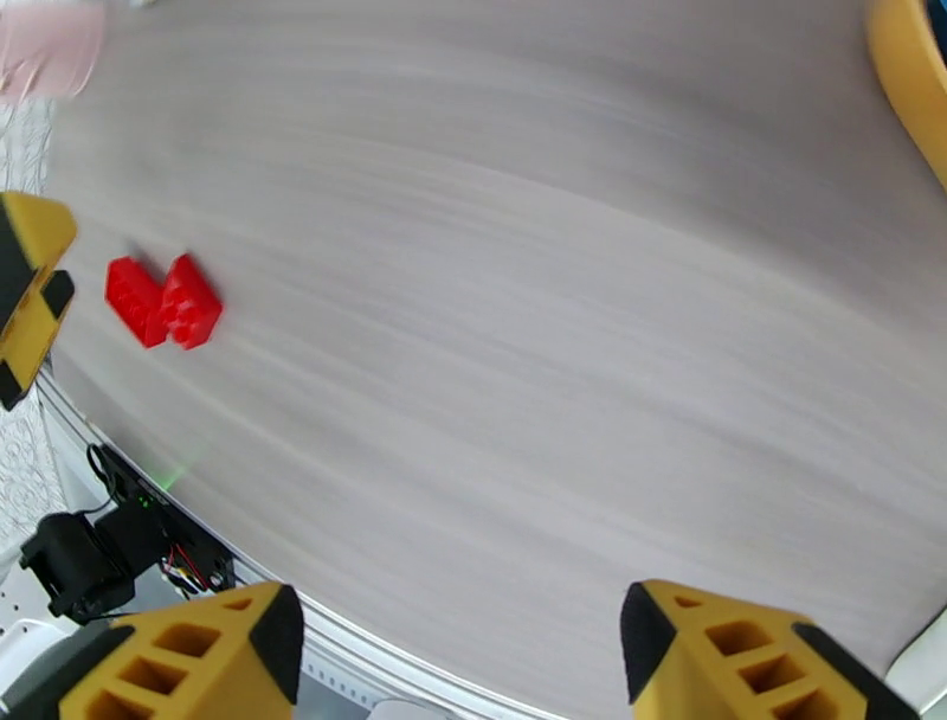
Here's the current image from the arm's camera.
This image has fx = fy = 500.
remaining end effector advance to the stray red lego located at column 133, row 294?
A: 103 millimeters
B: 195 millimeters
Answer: B
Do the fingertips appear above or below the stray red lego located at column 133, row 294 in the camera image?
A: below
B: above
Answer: A
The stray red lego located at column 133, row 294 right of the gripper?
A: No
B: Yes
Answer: A
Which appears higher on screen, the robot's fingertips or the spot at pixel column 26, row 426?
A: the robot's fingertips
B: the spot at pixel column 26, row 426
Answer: B
